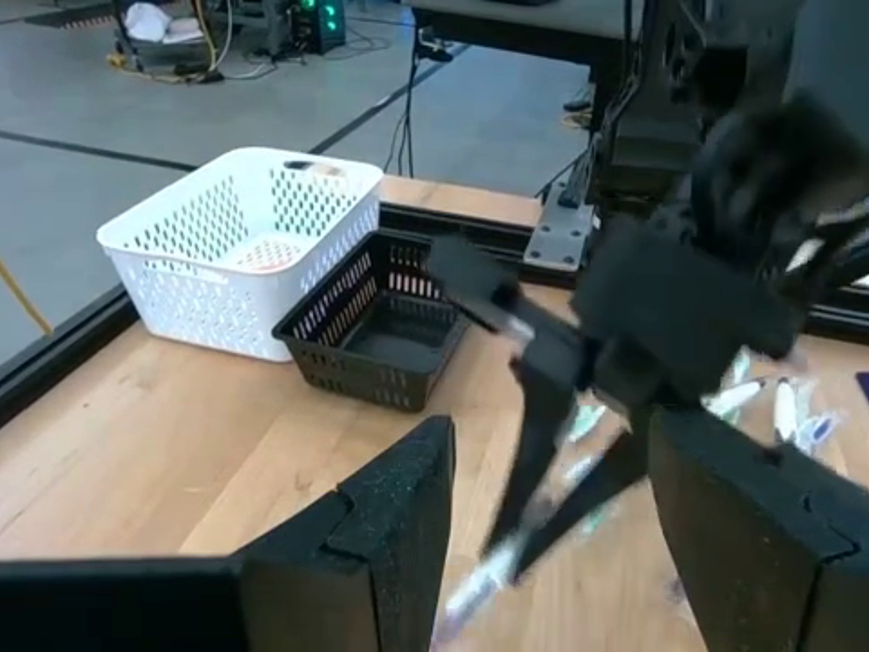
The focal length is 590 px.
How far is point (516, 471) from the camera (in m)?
0.216
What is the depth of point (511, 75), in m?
4.015
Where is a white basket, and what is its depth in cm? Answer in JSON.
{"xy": [232, 241], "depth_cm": 53.4}
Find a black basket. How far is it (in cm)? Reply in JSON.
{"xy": [370, 334], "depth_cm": 46.5}
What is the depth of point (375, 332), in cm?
46.8
